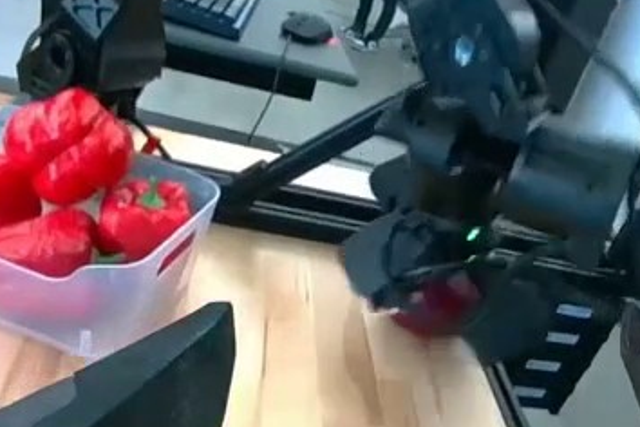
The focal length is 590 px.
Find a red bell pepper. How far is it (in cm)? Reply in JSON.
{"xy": [67, 140], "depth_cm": 37.9}
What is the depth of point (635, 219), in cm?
64.0
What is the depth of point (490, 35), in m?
0.310
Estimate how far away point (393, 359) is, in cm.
46.5
